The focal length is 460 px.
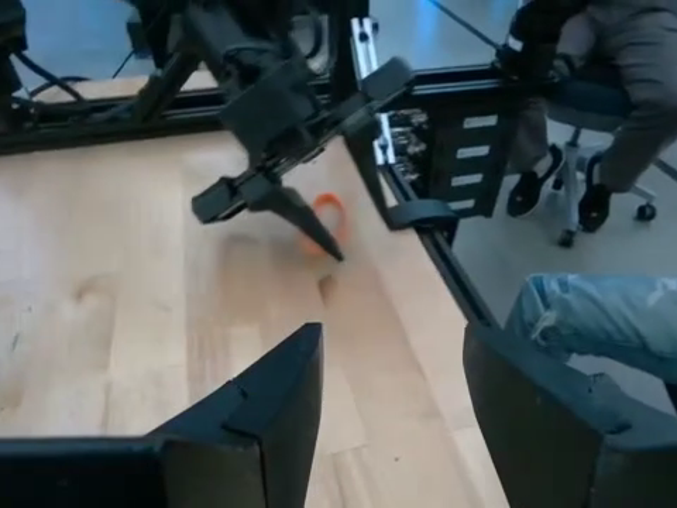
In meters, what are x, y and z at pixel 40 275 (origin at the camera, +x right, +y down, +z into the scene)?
(-0.222, 0.016, 0.344)

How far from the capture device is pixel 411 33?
323.5cm

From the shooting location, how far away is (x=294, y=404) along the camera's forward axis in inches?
2.90

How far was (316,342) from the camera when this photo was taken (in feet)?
0.307

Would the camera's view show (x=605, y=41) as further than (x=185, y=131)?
Yes

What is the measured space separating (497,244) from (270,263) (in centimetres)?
137.5

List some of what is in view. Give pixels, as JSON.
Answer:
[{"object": "orange ring", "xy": [326, 213]}]

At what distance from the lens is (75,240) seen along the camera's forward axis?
1.222ft

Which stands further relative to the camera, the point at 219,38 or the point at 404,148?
the point at 404,148

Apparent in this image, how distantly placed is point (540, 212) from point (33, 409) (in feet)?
5.768

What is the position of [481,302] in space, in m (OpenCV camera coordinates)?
(0.103, 0.035, 0.323)

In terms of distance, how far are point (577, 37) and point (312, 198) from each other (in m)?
1.308

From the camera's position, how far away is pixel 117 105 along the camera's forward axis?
504 millimetres

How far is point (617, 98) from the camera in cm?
129.8

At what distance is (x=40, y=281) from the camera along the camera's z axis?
33.9 centimetres

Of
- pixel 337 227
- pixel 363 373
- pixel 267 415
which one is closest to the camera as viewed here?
pixel 267 415

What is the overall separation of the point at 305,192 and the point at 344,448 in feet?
0.798

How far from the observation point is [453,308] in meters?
0.319
